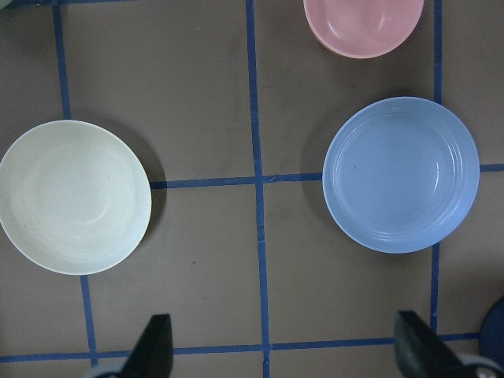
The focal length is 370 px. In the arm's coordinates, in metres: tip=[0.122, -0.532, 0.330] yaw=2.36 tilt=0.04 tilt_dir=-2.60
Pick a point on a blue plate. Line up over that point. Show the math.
Blue plate: at (401, 174)
Going straight down, the gripper lands at: (262, 216)
Error right in the picture ≈ 0.185 m
Error up in the picture ≈ 0.053 m
Picture right, in the arm's axes = (cos(yaw), sin(yaw)) = (cos(2.36), sin(2.36)) = (-0.710, 0.704)
Picture up, in the arm's axes = (-sin(yaw), cos(yaw)) = (-0.704, -0.710)
Move = error right × picture right + error up × picture up = 0.185 × (-0.710, 0.704) + 0.053 × (-0.704, -0.710) = (-0.169, 0.093) m
New position = tip + move = (0.122, -0.532) + (-0.169, 0.093) = (-0.047, -0.439) m
Distance to move = √((-0.169)² + 0.093²) = 0.193 m
Lined up before the move (within 0.02 m)? 0.193 ≥ 0.02, so no
